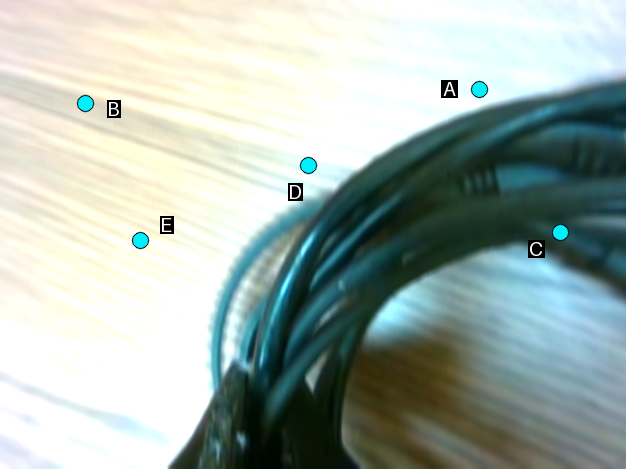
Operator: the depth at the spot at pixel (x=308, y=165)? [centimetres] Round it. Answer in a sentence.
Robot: The range from the camera to the spot at pixel (x=308, y=165) is 12 cm.
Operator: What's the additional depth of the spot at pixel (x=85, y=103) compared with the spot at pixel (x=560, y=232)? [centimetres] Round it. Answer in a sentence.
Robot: Along the optical axis, the spot at pixel (x=85, y=103) is offset behind the spot at pixel (x=560, y=232) by 4 cm.
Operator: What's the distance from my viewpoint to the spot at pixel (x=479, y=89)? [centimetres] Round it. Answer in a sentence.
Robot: The spot at pixel (x=479, y=89) has a depth from the camera of 11 cm.
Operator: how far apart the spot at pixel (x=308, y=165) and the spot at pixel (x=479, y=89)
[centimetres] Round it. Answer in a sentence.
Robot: The Euclidean distance from the spot at pixel (x=308, y=165) to the spot at pixel (x=479, y=89) measures 5 cm.
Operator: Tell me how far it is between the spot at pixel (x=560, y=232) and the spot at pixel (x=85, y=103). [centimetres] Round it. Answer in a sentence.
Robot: The spot at pixel (x=560, y=232) and the spot at pixel (x=85, y=103) sit about 15 cm from each other.
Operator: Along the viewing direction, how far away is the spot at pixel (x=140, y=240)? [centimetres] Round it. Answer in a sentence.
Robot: The camera is separated from the spot at pixel (x=140, y=240) by 14 cm.
